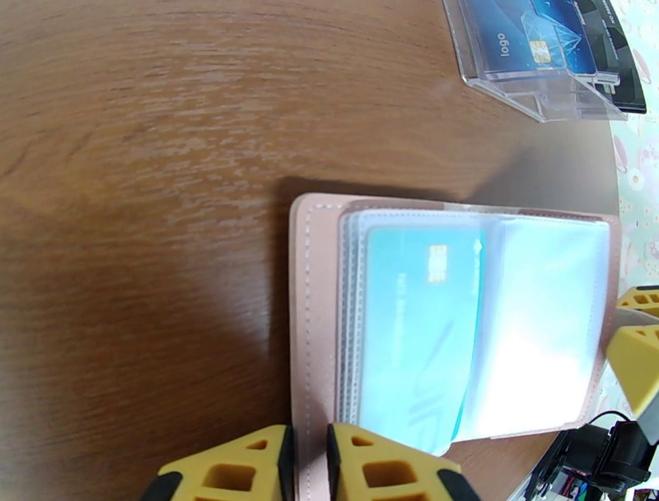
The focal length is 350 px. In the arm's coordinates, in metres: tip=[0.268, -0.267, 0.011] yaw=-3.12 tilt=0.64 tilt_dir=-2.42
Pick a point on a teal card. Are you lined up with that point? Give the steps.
Teal card: pixel (412, 330)
Going straight down, the gripper lands at: (315, 422)
Offset right in the image ≈ 0.026 m
Offset up in the image ≈ 0.027 m
Image right, in the arm's axes = (cos(yaw), sin(yaw)) = (cos(-3.12), sin(-3.12)) = (-1.000, -0.022)
Image up, in the arm's axes = (-sin(yaw), cos(yaw)) = (0.022, -1.000)
Move = offset right × image right + offset up × image up = 0.026 × (-1.000, -0.022) + 0.027 × (0.022, -1.000) = (-0.025, -0.028) m
Target = tip + move = (0.268, -0.267) + (-0.025, -0.028) = (0.243, -0.295) m
Distance to move = √((-0.025)² + (-0.028)²) = 0.038 m
Lined up (within 0.02 m)? 0.038 ≥ 0.02, so no
